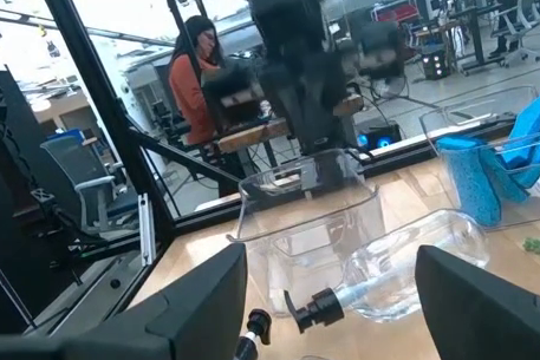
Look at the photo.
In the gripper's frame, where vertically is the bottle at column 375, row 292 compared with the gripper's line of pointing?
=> Looks like 14.5 centimeters down.
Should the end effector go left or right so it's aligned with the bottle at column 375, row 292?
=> My answer: right.
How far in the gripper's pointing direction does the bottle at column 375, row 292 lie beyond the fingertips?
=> That'd be 20.8 centimeters.
